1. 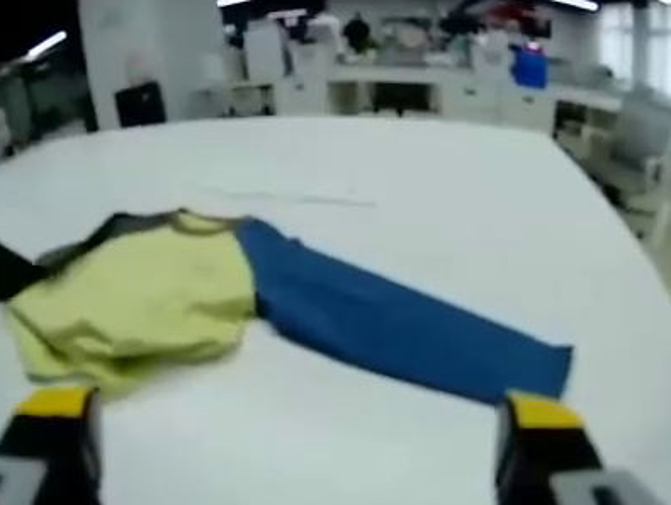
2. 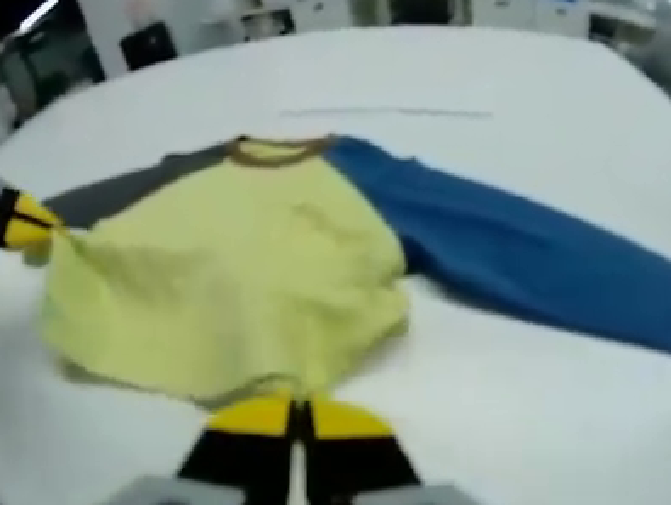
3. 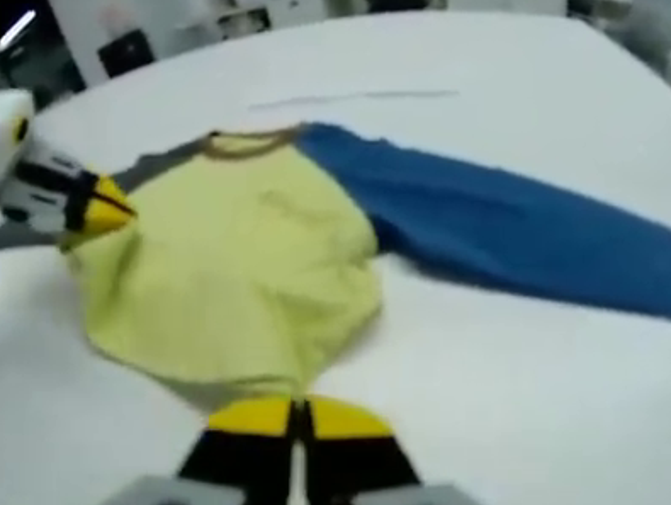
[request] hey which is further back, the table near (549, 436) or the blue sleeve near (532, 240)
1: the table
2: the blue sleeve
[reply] 2
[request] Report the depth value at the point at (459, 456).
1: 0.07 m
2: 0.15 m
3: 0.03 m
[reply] 2
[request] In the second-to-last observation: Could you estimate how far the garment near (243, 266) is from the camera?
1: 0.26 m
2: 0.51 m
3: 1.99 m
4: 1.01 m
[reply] 1
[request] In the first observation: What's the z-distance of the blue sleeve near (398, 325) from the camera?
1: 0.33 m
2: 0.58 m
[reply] 1
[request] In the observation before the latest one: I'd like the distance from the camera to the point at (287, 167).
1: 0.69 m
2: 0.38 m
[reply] 2
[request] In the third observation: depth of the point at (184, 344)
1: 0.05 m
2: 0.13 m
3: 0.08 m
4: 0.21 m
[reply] 4
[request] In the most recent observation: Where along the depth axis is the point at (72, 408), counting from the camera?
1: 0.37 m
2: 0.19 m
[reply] 2
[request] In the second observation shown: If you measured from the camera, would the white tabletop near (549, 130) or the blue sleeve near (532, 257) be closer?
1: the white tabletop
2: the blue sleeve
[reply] 2
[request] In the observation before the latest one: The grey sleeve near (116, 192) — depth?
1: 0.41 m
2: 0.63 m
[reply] 1
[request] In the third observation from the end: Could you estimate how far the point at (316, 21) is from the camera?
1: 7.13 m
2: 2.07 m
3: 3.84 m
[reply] 3
